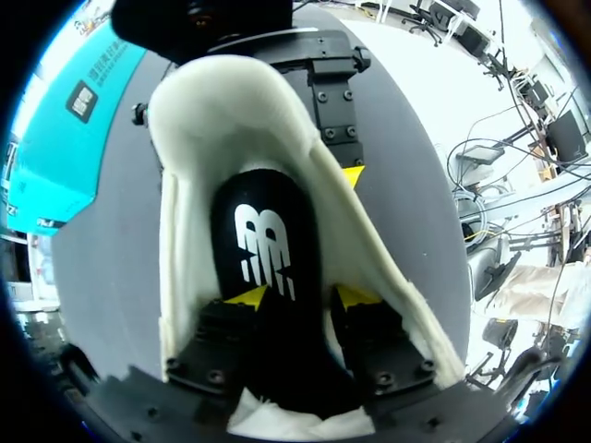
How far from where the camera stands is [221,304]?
8.2 cm

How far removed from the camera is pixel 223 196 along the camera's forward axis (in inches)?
4.01

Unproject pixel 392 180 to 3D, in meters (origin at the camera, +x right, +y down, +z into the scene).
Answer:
(0.082, -0.032, 0.154)

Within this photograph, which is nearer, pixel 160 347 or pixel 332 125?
pixel 332 125

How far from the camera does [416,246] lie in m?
0.14

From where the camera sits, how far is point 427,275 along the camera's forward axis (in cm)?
14.2

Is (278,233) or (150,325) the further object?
(150,325)

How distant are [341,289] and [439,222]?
0.425 ft

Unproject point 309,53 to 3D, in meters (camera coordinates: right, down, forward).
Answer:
(0.005, -0.078, 0.068)

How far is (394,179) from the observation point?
155mm

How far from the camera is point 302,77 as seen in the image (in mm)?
172

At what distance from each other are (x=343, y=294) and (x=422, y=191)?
13.0 centimetres

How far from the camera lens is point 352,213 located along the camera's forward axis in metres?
0.07

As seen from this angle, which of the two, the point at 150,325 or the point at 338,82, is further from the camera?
the point at 150,325

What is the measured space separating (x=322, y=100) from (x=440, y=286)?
0.601 ft

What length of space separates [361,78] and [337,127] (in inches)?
5.93

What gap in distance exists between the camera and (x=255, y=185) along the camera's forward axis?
4.04 inches

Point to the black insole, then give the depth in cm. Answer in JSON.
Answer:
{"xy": [263, 230], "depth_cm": 10.3}
